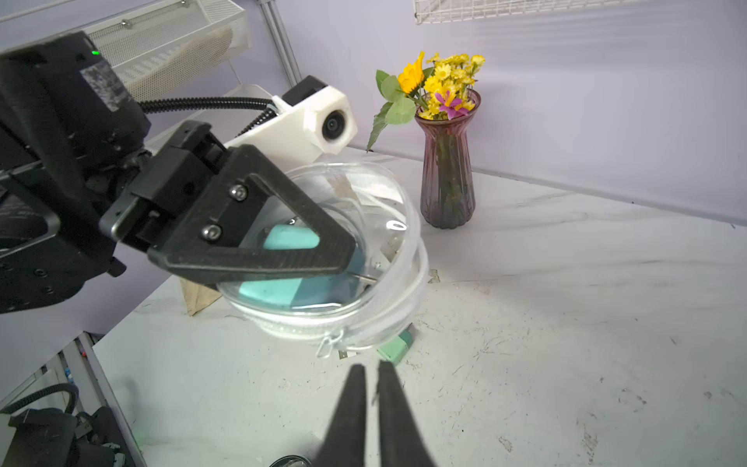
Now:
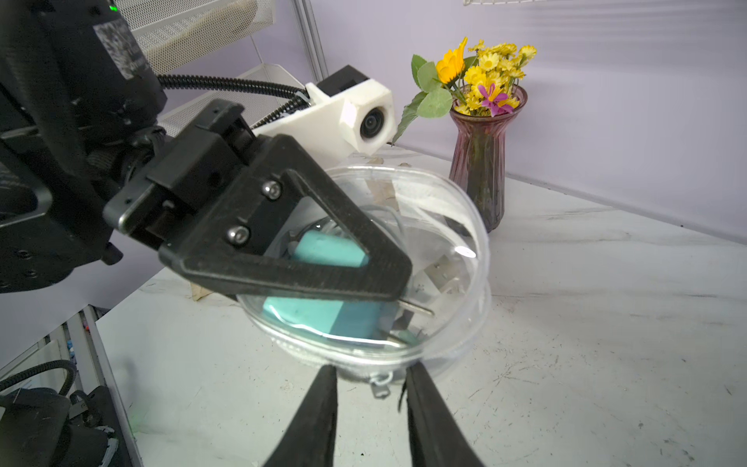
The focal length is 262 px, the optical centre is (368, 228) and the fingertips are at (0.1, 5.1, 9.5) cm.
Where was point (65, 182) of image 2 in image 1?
[69, 206]
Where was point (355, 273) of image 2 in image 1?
[308, 253]
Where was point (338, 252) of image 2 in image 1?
[297, 239]
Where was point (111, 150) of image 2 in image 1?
[106, 174]
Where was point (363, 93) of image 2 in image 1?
[321, 100]
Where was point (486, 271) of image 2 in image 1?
[417, 236]
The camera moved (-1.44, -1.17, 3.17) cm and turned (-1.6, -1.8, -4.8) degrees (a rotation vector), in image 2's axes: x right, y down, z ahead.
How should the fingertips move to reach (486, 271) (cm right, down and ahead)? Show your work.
Match in image 1: (417, 236)
Lens distortion: small
Without the rotation = (417, 236) rotated by (1.6, 1.8, 4.8) degrees = (425, 233)
Disparity in x = 425 - 486 = -61 px
Pixels from centre = 425 - 368 = 57 px
Depth = (focal length * move right - pixels from centre * move ahead) / disparity = (262 * (-1.44) - 57 * 3.17) / (-61) = (-377.28 - 180.69) / (-61) = -557.97 / (-61) = 9.1 cm
Right of the camera = (x - centre x) * depth / focal length = (486 - 368) * 9.1 / 262 = 4.1 cm
Down from the camera = (y - centre y) * depth / focal length = (271 - 228) * 9.1 / 262 = 1.5 cm
From the fingertips = (right, down, depth) - fingertips = (4.1, 1.5, 9.1) - (0.1, 5.1, 9.5) = (4.0, -3.6, -0.4) cm
Is that point where the fingertips would close? no
